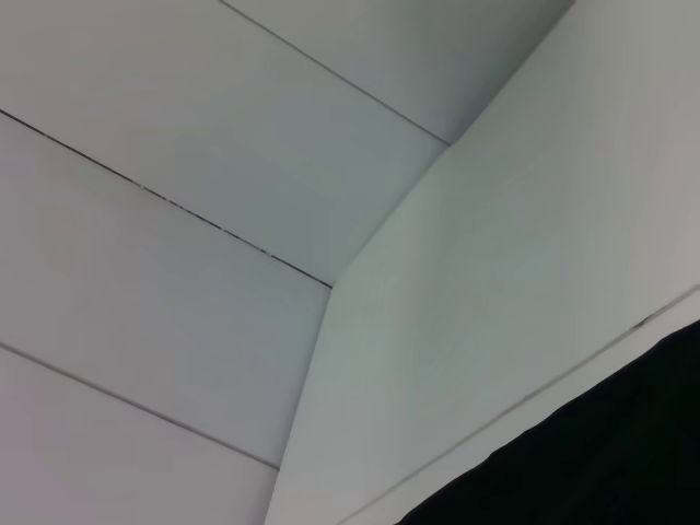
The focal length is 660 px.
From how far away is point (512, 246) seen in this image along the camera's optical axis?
0.68 meters

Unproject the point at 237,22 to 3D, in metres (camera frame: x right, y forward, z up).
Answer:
(-0.176, 0.991, 0.360)

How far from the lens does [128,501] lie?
90.8cm

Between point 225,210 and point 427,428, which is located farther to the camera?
point 225,210

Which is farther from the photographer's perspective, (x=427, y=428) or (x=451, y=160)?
(x=451, y=160)

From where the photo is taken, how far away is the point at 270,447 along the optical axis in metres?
1.06

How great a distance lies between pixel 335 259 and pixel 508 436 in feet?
2.60

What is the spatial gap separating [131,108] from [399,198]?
0.48 meters

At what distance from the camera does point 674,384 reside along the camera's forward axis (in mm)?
384

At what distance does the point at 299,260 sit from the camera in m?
1.29

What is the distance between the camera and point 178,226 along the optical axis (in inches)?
48.01

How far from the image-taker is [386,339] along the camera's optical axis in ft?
2.91

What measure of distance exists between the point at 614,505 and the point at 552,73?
0.58 meters

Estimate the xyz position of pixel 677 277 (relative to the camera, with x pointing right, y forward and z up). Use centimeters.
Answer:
(20.8, 43.4, -0.8)

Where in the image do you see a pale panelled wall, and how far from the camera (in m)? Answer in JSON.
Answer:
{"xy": [163, 219], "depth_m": 1.212}

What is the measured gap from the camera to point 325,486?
824 mm

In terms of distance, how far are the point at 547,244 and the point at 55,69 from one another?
87.4 centimetres

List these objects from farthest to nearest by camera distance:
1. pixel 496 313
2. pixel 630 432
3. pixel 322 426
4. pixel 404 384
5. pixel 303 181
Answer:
pixel 303 181, pixel 322 426, pixel 404 384, pixel 496 313, pixel 630 432
